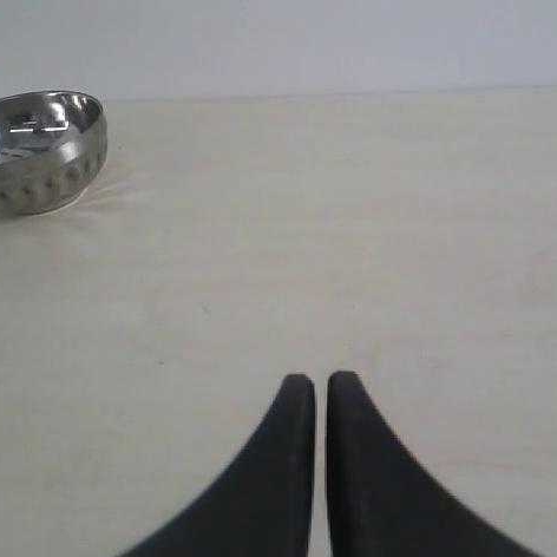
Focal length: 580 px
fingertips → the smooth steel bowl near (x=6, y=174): 39.0 centimetres
